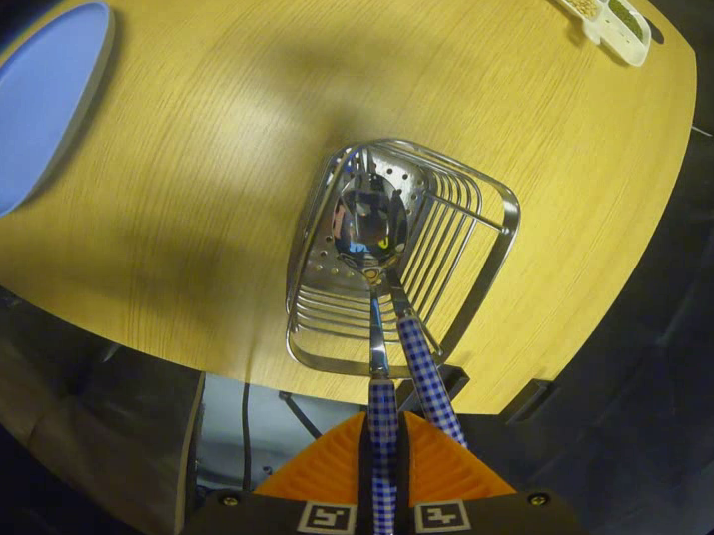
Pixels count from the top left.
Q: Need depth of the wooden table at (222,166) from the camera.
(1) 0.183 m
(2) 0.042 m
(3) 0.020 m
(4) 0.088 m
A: 1
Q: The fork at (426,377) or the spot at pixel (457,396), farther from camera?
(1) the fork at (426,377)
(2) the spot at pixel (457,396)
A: 2
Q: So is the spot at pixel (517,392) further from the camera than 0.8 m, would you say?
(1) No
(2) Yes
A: 1
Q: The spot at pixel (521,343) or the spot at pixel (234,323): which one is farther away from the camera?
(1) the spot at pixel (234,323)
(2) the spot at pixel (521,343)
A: 2
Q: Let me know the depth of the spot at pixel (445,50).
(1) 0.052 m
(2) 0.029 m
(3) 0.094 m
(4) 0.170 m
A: 4
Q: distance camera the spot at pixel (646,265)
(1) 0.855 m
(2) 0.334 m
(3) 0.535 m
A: 2
